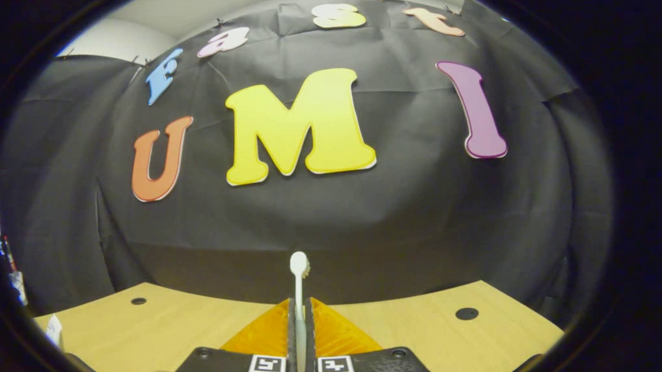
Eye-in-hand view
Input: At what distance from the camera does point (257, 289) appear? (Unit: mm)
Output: Approx. 424 millimeters.
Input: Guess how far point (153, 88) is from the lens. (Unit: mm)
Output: Approx. 587 millimeters.
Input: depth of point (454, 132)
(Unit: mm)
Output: Approx. 405 millimeters.
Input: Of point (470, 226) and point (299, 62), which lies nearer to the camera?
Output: Point (470, 226).
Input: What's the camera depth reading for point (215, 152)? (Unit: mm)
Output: Approx. 487 millimeters.
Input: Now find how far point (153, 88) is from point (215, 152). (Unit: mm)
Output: Approx. 663 millimeters.
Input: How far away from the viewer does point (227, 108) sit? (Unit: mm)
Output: Approx. 506 millimeters.
